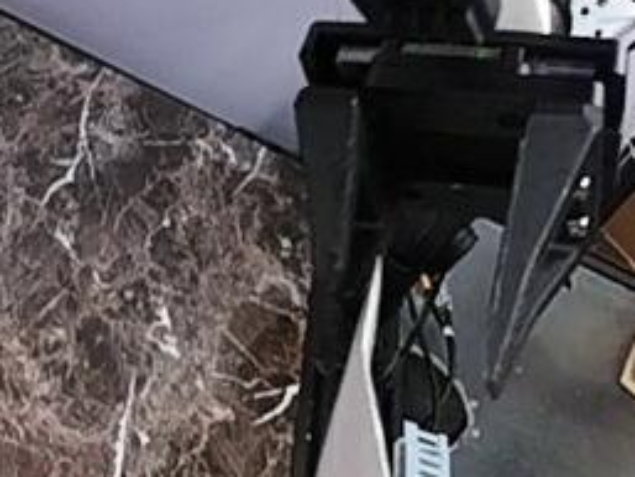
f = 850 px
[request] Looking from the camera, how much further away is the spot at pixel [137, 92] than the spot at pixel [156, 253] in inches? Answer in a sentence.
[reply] The camera's distance to the spot at pixel [137, 92] is greater than its distance to the spot at pixel [156, 253] by 4.9 inches.
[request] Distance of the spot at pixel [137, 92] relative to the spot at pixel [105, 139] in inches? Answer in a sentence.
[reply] Taking depth into account, the spot at pixel [105, 139] and the spot at pixel [137, 92] are 3.4 inches apart.
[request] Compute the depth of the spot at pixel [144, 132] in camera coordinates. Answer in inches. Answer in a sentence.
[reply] From the lens, the spot at pixel [144, 132] is about 28.5 inches away.
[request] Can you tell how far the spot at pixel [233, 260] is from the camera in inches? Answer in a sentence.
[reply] In this image, the depth of the spot at pixel [233, 260] is roughly 26.5 inches.
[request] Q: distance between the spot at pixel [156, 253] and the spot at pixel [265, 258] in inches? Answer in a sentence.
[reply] The distance separating the spot at pixel [156, 253] and the spot at pixel [265, 258] is roughly 3.9 inches.
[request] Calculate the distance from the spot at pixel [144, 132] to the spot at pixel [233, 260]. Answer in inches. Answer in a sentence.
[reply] The vector from the spot at pixel [144, 132] to the spot at pixel [233, 260] has a length of 5.8 inches.
